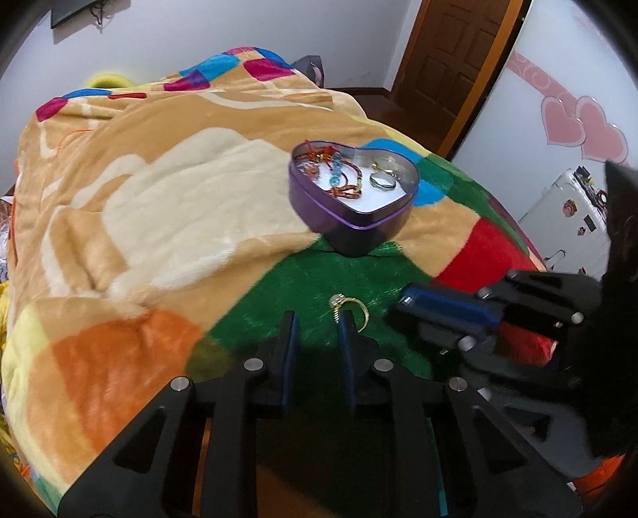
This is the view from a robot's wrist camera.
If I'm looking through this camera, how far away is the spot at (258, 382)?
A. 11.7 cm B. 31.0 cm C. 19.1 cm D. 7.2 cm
D
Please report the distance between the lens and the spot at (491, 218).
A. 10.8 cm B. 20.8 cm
B
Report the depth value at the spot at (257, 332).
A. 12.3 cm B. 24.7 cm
A
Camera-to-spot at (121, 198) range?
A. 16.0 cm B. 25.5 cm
A
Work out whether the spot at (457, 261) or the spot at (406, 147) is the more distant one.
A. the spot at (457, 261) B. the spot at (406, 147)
B
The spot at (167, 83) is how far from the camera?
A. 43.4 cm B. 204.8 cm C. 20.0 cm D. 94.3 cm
A
